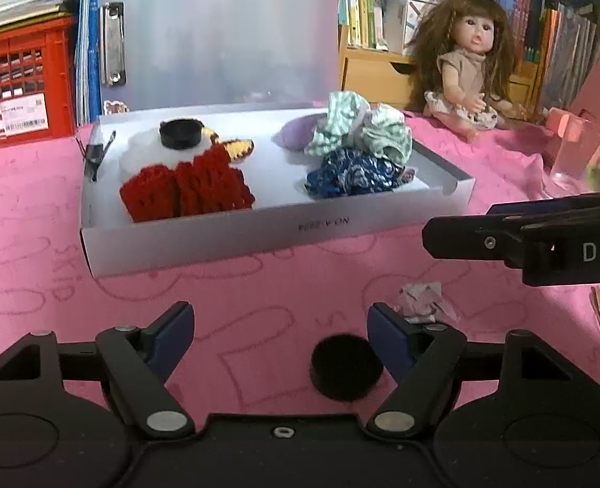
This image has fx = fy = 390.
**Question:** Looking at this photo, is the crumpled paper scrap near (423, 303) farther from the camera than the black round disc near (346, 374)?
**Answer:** yes

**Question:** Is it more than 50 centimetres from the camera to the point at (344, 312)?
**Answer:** no

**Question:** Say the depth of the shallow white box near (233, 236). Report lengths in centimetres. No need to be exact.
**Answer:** 23

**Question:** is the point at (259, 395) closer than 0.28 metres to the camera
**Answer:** yes

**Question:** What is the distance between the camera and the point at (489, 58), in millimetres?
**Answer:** 518

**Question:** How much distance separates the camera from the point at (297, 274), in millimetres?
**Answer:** 237

